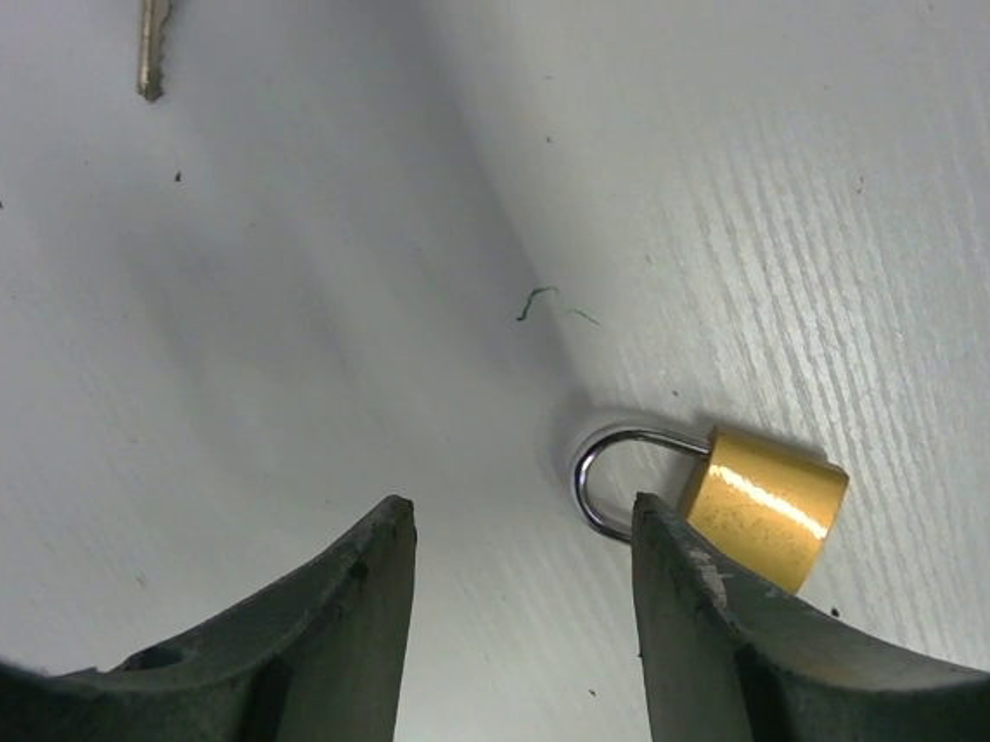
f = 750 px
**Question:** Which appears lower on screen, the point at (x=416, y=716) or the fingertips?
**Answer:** The point at (x=416, y=716) is lower in the picture.

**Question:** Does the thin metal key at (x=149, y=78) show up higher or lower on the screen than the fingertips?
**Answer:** In the shot, the thin metal key at (x=149, y=78) appears higher than the fingertips.

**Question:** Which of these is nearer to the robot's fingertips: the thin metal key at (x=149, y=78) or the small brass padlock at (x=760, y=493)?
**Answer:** The nearer one: the small brass padlock.

